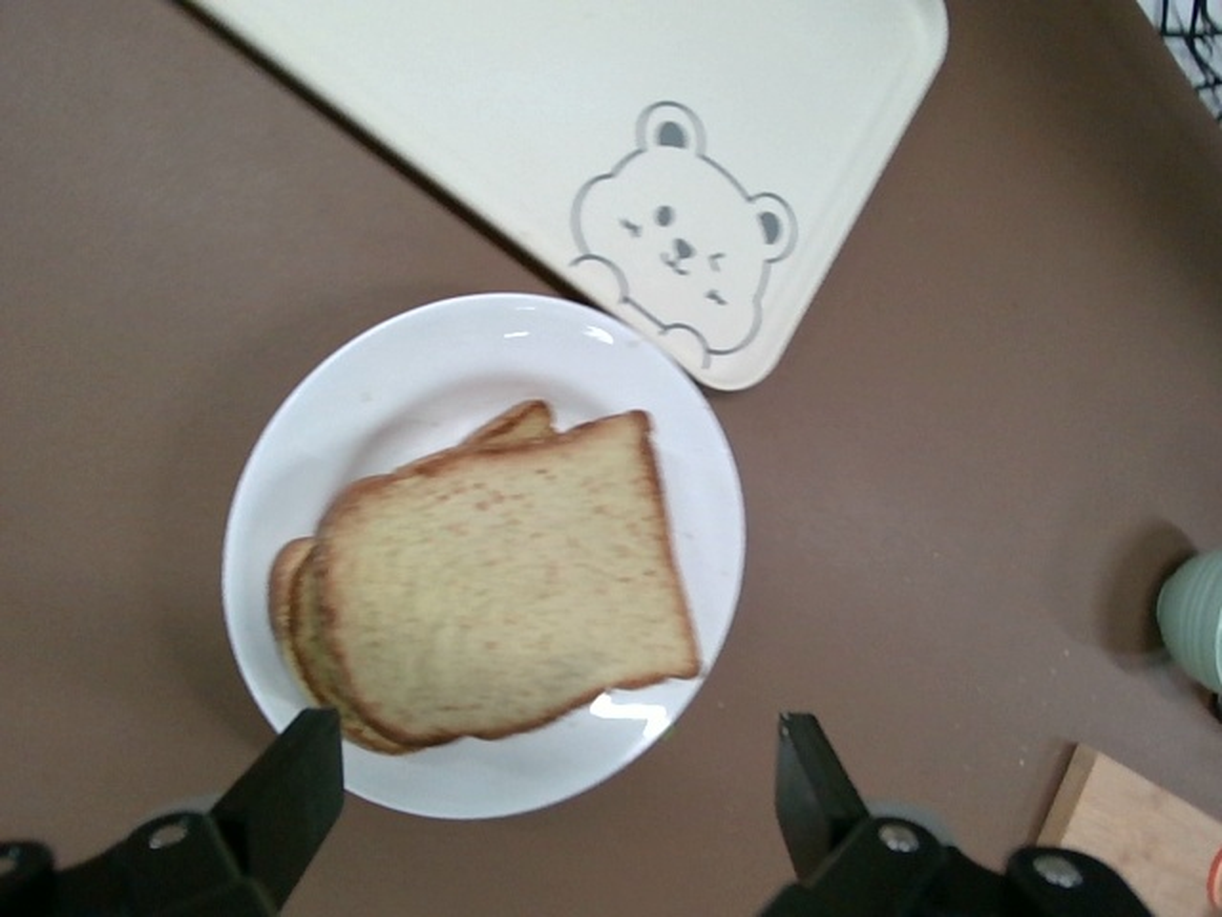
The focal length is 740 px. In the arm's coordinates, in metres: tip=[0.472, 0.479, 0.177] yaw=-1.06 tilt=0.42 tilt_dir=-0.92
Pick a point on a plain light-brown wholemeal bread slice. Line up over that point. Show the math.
Plain light-brown wholemeal bread slice: pixel (501, 583)
Where the gripper would land: (447, 603)
Error right in the image ≈ 0.021 m
Error up in the image ≈ 0.005 m
Image right, in the arm's axes = (cos(yaw), sin(yaw)) = (cos(-1.06), sin(-1.06)) = (0.489, -0.872)
Image up, in the arm's axes = (-sin(yaw), cos(yaw)) = (0.872, 0.489)
Move = error right × image right + error up × image up = 0.021 × (0.489, -0.872) + 0.005 × (0.872, 0.489) = (0.015, -0.016) m
New position = tip + move = (0.472, 0.479) + (0.015, -0.016) = (0.487, 0.463) m
Length of the move = √(0.015² + (-0.016)²) = 0.022 m
Lined up before moving (within 0.02 m)? 0.022 ≥ 0.02, so no
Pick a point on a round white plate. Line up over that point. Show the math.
Round white plate: pixel (411, 383)
Where the gripper would land: (447, 603)
Error right in the image ≈ -0.005 m
Error up in the image ≈ 0.084 m
Image right, in the arm's axes = (cos(yaw), sin(yaw)) = (cos(-1.06), sin(-1.06)) = (0.489, -0.872)
Image up, in the arm's axes = (-sin(yaw), cos(yaw)) = (0.872, 0.489)
Move = error right × image right + error up × image up = -0.005 × (0.489, -0.872) + 0.084 × (0.872, 0.489) = (0.071, 0.045) m
New position = tip + move = (0.472, 0.479) + (0.071, 0.045) = (0.543, 0.524) m
Length of the move = √(0.071² + 0.045²) = 0.084 m
Lined up before moving (within 0.02 m)? 0.084 ≥ 0.02, so no
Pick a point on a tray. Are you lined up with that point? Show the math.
Tray: pixel (575, 98)
Where the gripper would land: (447, 603)
Error right in the image ≈ 0.076 m
Error up in the image ≈ 0.219 m
Image right, in the arm's axes = (cos(yaw), sin(yaw)) = (cos(-1.06), sin(-1.06)) = (0.489, -0.872)
Image up, in the arm's axes = (-sin(yaw), cos(yaw)) = (0.872, 0.489)
Move = error right × image right + error up × image up = 0.076 × (0.489, -0.872) + 0.219 × (0.872, 0.489) = (0.228, 0.041) m
New position = tip + move = (0.472, 0.479) + (0.228, 0.041) = (0.700, 0.520) m
Length of the move = √(0.228² + 0.041²) = 0.232 m
Lined up (within 0.02 m)? 0.232 ≥ 0.02, so no
